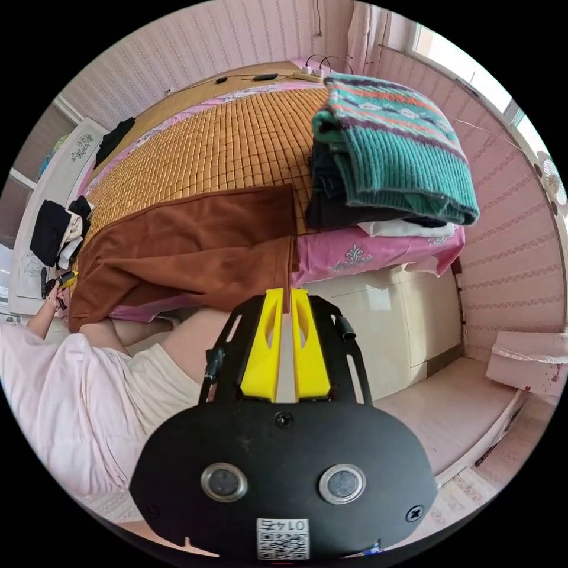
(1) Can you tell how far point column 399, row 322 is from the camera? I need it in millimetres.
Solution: Its depth is about 640 millimetres.
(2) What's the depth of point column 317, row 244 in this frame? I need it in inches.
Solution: About 10.8 inches from the camera.
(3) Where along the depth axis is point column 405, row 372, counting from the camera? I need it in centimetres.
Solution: Depth: 61.2 centimetres.
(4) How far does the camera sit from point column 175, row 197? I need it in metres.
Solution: I'd say 0.311 metres.
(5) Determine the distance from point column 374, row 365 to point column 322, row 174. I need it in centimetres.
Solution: 76.1 centimetres or so.
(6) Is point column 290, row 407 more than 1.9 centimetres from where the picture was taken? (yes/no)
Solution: Yes.
